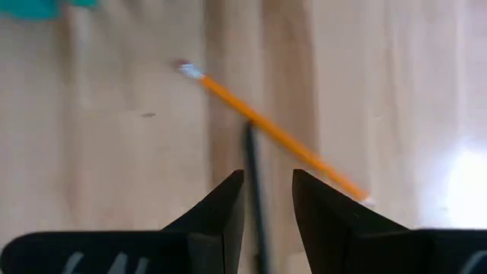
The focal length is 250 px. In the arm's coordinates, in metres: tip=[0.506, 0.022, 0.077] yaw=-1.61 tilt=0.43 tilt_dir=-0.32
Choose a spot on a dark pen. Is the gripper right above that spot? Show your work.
Dark pen: at (253, 164)
Going straight down, the gripper lands at: (247, 167)
Offset right in the picture ≈ 0.004 m
Offset up in the picture ≈ 0.002 m
Picture right, in the arm's axes = (cos(yaw), sin(yaw)) = (cos(-1.61), sin(-1.61)) = (-0.039, -0.999)
Picture up, in the arm's axes = (-sin(yaw), cos(yaw)) = (0.999, -0.039)
Move = offset right × picture right + offset up × picture up = 0.004 × (-0.039, -0.999) + 0.002 × (0.999, -0.039) = (0.002, -0.004) m
New position = tip + move = (0.506, 0.022) + (0.002, -0.004) = (0.508, 0.018) m
Distance to move = √(0.002² + (-0.004)²) = 0.004 m
Lined up (within 0.02 m)? 0.004 < 0.02, so yes
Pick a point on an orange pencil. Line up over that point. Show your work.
Orange pencil: at (265, 130)
Going straight down, the gripper lands at: (247, 167)
Offset right in the picture ≈ 0.014 m
Offset up in the picture ≈ 0.029 m
Picture right, in the arm's axes = (cos(yaw), sin(yaw)) = (cos(-1.61), sin(-1.61)) = (-0.039, -0.999)
Picture up, in the arm's axes = (-sin(yaw), cos(yaw)) = (0.999, -0.039)
Move = offset right × picture right + offset up × picture up = 0.014 × (-0.039, -0.999) + 0.029 × (0.999, -0.039) = (0.028, -0.015) m
New position = tip + move = (0.506, 0.022) + (0.028, -0.015) = (0.534, 0.007) m
Distance to move = √(0.028² + (-0.015)²) = 0.032 m
Lined up already (within 0.02 m)? 0.032 ≥ 0.02, so no
